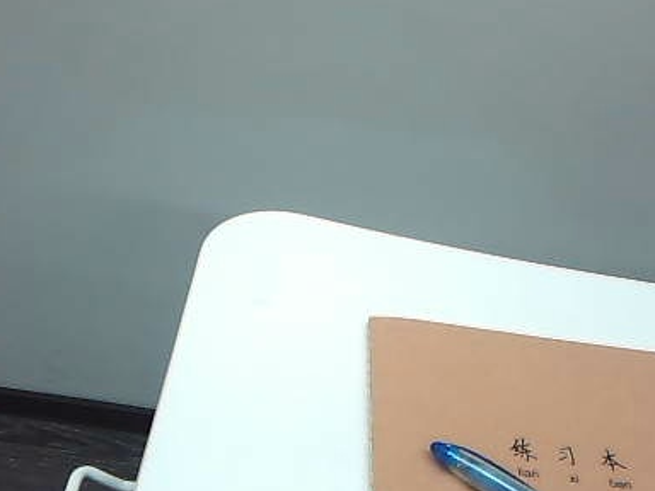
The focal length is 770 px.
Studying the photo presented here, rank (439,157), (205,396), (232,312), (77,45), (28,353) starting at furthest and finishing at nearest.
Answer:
(28,353) > (439,157) > (77,45) > (232,312) > (205,396)

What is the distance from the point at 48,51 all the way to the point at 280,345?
53.7cm

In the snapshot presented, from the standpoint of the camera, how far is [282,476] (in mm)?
327

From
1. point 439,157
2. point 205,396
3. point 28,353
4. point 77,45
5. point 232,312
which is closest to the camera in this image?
point 205,396

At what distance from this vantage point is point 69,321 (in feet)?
3.400

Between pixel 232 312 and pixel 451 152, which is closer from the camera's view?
pixel 232 312

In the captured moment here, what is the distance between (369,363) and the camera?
1.271ft

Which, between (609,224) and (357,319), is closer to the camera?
(357,319)

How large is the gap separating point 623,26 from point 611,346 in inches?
16.83

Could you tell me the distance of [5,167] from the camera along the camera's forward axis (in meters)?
0.884

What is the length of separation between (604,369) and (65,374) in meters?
0.882

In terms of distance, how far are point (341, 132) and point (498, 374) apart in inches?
18.76

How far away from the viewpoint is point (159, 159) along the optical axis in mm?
863

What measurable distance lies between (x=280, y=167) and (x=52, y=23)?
27.1 centimetres

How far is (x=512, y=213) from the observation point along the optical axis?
878 mm

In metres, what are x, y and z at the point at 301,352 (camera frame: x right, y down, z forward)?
(-0.013, 0.054, 0.389)

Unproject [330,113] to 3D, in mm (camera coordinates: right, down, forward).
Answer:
(3, -138, 814)

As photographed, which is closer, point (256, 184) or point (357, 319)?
point (357, 319)

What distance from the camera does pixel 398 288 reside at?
0.441m

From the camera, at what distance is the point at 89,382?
111.6 centimetres

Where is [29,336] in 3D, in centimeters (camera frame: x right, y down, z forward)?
(-41.0, 12.6, 106.2)

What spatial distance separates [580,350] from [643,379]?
34 millimetres

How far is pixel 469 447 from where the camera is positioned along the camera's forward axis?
0.352 metres
